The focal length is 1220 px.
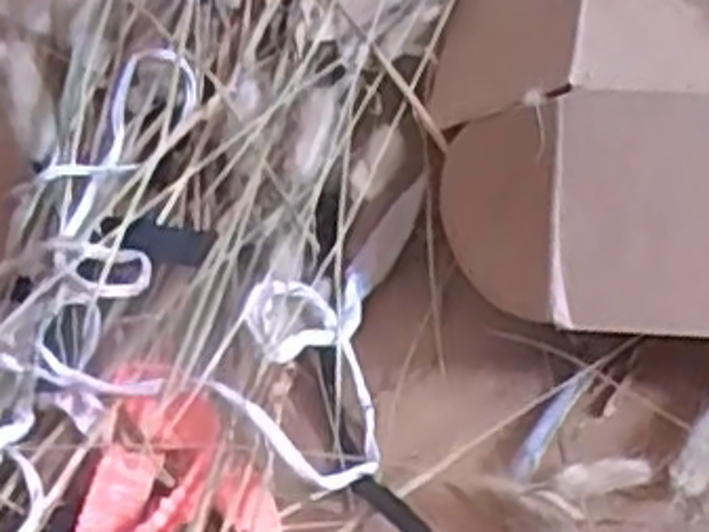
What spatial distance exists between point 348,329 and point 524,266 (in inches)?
2.83

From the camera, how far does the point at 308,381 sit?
1.478 feet

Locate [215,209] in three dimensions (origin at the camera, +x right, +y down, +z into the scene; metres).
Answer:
(-0.052, -0.022, 0.467)

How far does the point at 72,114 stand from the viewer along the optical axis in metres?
0.48

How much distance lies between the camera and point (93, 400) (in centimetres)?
41.6

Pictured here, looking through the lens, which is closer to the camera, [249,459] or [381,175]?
[249,459]

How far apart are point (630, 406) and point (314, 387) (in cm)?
11.6

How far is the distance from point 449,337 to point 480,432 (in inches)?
2.03

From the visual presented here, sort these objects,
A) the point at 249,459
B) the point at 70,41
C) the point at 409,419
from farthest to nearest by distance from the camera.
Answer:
1. the point at 70,41
2. the point at 409,419
3. the point at 249,459

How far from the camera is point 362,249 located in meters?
0.50

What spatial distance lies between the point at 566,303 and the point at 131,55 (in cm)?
20.1

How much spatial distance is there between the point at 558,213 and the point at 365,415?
0.10 metres

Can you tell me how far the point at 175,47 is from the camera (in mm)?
474

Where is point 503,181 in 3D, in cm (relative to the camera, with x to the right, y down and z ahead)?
(5.3, -3.0, 42.5)

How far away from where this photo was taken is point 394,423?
442 millimetres

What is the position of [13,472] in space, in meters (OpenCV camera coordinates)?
(-0.112, 0.068, 0.416)

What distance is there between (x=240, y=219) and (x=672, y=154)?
6.29 inches

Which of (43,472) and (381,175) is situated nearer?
(43,472)

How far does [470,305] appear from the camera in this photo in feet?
1.49

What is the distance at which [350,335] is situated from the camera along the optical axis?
1.458 feet

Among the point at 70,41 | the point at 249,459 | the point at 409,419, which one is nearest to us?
the point at 249,459

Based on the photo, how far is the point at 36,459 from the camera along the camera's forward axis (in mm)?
413
